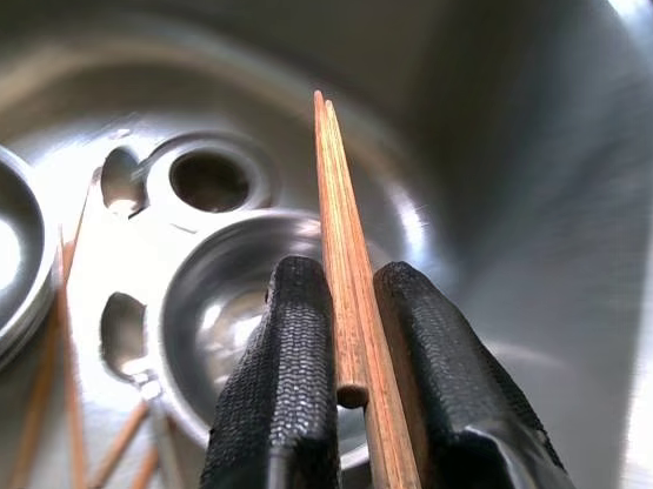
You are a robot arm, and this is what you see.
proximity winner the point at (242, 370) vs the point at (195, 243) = point at (242, 370)
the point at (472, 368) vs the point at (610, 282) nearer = point at (472, 368)
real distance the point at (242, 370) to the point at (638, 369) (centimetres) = 10.8
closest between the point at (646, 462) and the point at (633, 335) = point at (646, 462)
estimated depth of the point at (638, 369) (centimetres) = 12.4
